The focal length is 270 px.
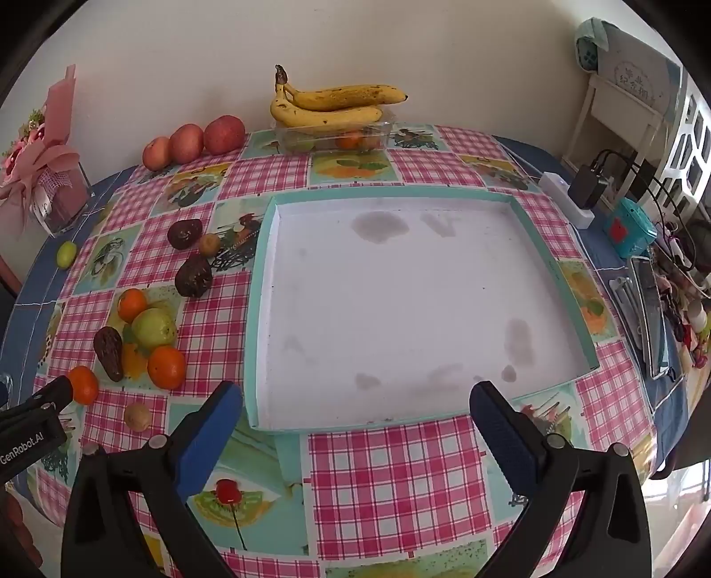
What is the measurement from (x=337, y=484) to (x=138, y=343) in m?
0.224

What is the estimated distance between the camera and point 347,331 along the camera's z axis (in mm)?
216

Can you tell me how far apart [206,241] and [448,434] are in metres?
0.281

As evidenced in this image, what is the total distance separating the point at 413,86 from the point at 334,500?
2.034ft

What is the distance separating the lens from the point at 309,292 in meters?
0.235

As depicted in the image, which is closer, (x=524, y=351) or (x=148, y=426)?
(x=148, y=426)

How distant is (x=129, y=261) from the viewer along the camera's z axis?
0.262 metres

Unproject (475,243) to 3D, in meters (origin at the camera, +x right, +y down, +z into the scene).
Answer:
(0.132, -0.068, 0.271)

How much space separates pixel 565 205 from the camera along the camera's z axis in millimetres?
321

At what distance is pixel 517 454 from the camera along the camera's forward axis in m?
0.060

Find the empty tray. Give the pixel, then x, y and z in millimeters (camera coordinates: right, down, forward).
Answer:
(260,311), at (-75, 5, 210)

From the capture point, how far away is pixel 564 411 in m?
0.177

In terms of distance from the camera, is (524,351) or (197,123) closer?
(524,351)

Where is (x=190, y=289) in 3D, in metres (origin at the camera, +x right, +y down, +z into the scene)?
(-0.147, -0.014, 0.213)

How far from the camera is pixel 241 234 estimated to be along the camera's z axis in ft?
0.918

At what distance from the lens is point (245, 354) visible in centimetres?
17.4

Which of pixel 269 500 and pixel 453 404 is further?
pixel 453 404

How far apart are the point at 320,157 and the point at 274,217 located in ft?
0.532
